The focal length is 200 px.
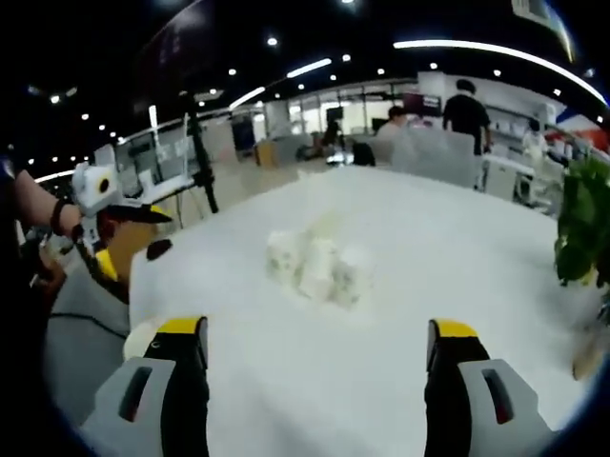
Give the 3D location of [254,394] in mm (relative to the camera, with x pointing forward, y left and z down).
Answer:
(176, 74, 196)

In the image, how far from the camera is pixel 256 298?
326 millimetres

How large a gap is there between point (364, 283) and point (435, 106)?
3067mm

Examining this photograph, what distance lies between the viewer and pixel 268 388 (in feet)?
0.607

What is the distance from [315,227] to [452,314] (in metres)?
0.280

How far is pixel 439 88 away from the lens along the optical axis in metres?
3.074

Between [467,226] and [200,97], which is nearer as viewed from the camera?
[467,226]

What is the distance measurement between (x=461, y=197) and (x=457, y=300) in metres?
0.568

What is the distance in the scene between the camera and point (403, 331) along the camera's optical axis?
239 millimetres

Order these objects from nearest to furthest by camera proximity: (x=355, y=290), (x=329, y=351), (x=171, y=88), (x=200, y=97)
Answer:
(x=329, y=351), (x=355, y=290), (x=171, y=88), (x=200, y=97)

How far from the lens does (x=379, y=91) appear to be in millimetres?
4144

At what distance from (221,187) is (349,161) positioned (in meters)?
3.096

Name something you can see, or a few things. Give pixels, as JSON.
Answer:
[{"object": "single cup", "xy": [143, 338]}]

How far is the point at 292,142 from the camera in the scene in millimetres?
4740

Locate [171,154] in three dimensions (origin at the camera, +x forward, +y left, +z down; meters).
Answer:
(3.999, 3.761, -2.016)

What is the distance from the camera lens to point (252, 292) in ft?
1.109

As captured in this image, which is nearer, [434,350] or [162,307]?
[434,350]

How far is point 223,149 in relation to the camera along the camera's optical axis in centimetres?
468.7
